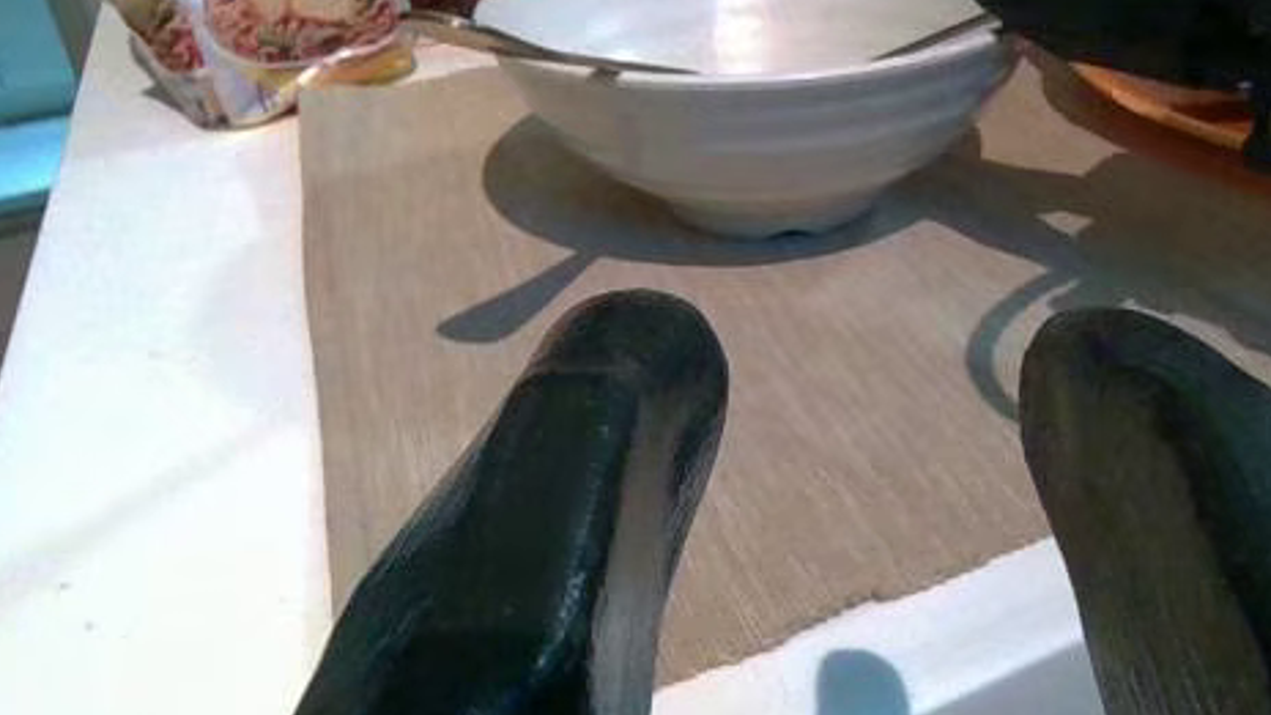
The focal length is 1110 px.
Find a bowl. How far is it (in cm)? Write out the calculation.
Position in the image: (795, 127)
Edges: (526, 103), (1013, 49)
Size in the image = sqrt((1013 - 526)^2 + (103 - 49)^2) = 490 px
Actual size ≈ 12.4 cm
Depth = focal length * actual size / size in the image = 1110 * 12.4 / 490 = 28.1 cm
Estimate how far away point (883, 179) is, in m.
0.295
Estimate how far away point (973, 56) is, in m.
0.261
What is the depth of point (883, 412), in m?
0.245
